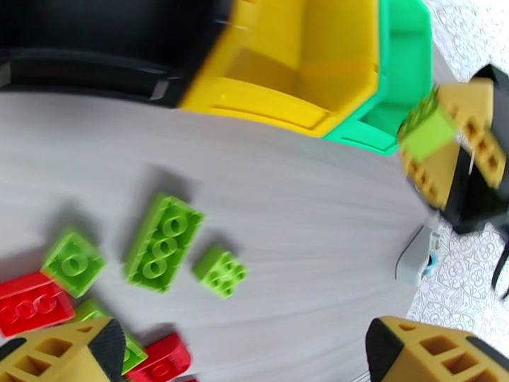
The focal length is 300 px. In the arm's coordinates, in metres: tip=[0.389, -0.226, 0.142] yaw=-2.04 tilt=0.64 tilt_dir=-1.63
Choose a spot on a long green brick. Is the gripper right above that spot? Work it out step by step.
Long green brick: pixel (164, 241)
Spot straight below the gripper: (137, 238)
Offset right in the image: about 0.017 m
Offset up in the image: about -0.005 m
Image right, in the arm's axes = (cos(yaw), sin(yaw)) = (cos(-2.04), sin(-2.04)) = (-0.452, -0.892)
Image up, in the arm's axes = (-sin(yaw), cos(yaw)) = (0.892, -0.452)
Move = offset right * image right + offset up * image up = 0.017 * (-0.452, -0.892) + (-0.005) * (0.892, -0.452) = (-0.012, -0.013) m
New position = tip + move = (0.389, -0.226) + (-0.012, -0.013) = (0.377, -0.239) m
Length of the move = sqrt((-0.012)^2 + (-0.013)^2) = 0.018 m
Lined up (within 0.02 m)? 0.018 < 0.02, so yes
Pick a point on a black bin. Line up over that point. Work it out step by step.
Black bin: pixel (85, 39)
Spot straight below the gripper: (137, 238)
Offset right in the image: about -0.031 m
Offset up in the image: about 0.129 m
Image right, in the arm's axes = (cos(yaw), sin(yaw)) = (cos(-2.04), sin(-2.04)) = (-0.452, -0.892)
Image up, in the arm's axes = (-sin(yaw), cos(yaw)) = (0.892, -0.452)
Move = offset right * image right + offset up * image up = -0.031 * (-0.452, -0.892) + 0.129 * (0.892, -0.452) = (0.129, -0.031) m
New position = tip + move = (0.389, -0.226) + (0.129, -0.031) = (0.518, -0.257) m
Length of the move = sqrt(0.129^2 + (-0.031)^2) = 0.133 m
Lined up already (within 0.02 m)? 0.133 >= 0.02, so no
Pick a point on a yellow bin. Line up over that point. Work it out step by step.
Yellow bin: pixel (298, 55)
Spot straight below the gripper: (137, 238)
Offset right in the image: about 0.142 m
Offset up in the image: about 0.135 m
Image right, in the arm's axes = (cos(yaw), sin(yaw)) = (cos(-2.04), sin(-2.04)) = (-0.452, -0.892)
Image up, in the arm's axes = (-sin(yaw), cos(yaw)) = (0.892, -0.452)
Move = offset right * image right + offset up * image up = 0.142 * (-0.452, -0.892) + 0.135 * (0.892, -0.452) = (0.056, -0.188) m
New position = tip + move = (0.389, -0.226) + (0.056, -0.188) = (0.445, -0.414) m
Length of the move = sqrt(0.056^2 + (-0.188)^2) = 0.196 m
Lined up already (within 0.02 m)? 0.196 >= 0.02, so no
